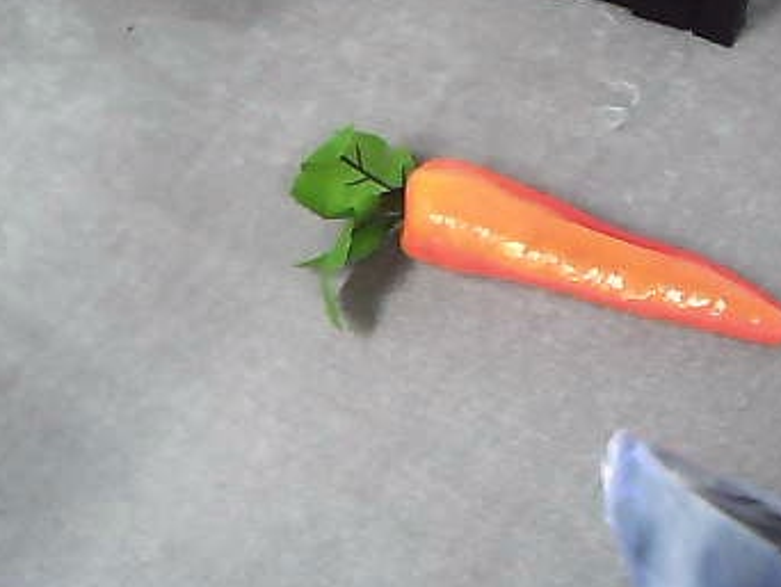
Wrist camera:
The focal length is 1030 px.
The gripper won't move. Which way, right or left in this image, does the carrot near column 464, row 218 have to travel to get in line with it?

Left

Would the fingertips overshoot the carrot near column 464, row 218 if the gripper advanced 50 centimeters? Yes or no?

Yes

